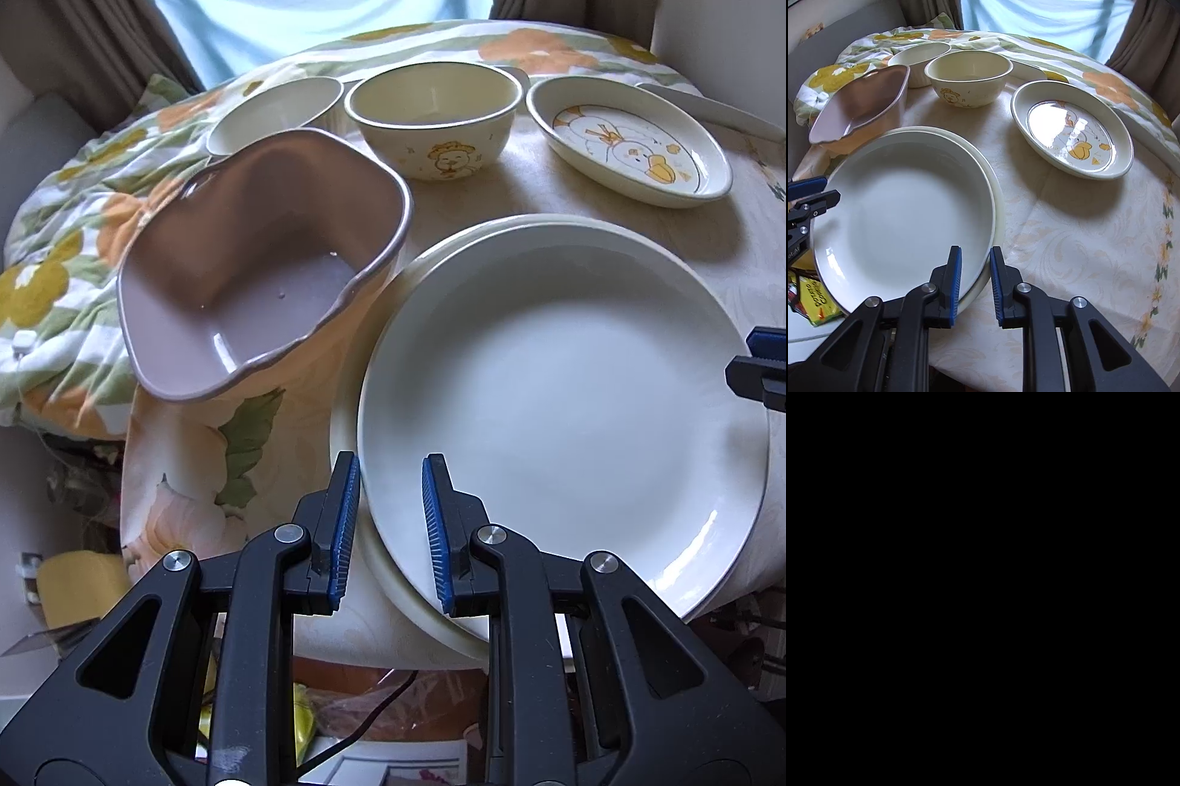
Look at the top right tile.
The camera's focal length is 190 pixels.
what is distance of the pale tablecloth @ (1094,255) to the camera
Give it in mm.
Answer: 152 millimetres
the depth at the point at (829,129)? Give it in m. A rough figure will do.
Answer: 0.18 metres
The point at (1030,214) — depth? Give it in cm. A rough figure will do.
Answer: 17 centimetres
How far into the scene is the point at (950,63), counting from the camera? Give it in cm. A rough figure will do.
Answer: 22 centimetres
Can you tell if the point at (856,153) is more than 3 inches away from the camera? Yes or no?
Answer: Yes
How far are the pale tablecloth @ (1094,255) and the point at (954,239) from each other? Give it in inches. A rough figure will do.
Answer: 5 inches
